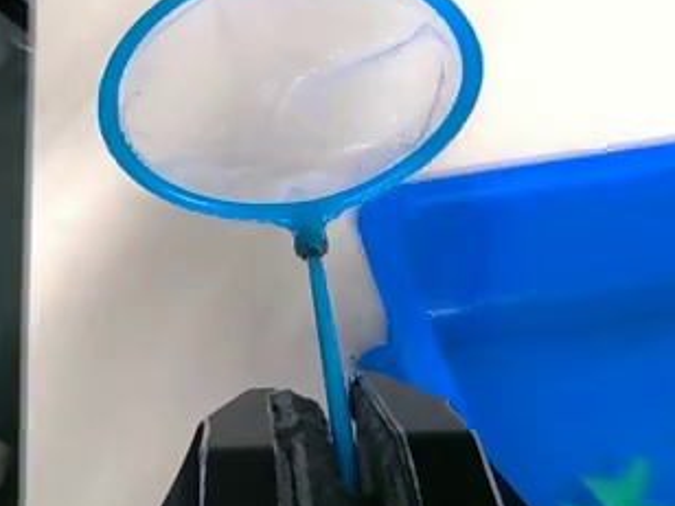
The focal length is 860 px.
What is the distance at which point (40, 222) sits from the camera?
356 mm

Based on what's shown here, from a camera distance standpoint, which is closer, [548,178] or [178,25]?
[178,25]

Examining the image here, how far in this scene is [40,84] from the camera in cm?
42.3

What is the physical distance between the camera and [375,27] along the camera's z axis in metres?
0.177

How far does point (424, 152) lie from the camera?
0.521 feet

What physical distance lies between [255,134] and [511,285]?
13.6cm

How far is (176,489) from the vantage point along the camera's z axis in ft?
0.228

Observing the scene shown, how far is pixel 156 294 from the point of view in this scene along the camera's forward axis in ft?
1.087

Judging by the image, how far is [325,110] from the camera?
0.170 m

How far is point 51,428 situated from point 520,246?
0.167 m

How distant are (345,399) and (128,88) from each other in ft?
0.320

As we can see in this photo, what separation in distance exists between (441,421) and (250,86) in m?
0.109

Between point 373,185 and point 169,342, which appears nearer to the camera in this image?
point 373,185

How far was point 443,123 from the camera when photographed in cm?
16.2

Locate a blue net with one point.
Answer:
(292, 82)

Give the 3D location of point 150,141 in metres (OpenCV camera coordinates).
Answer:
(-0.036, -0.021, 0.163)

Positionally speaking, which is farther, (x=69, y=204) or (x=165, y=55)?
(x=69, y=204)

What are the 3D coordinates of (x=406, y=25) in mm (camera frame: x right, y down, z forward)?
(13, -45, 176)
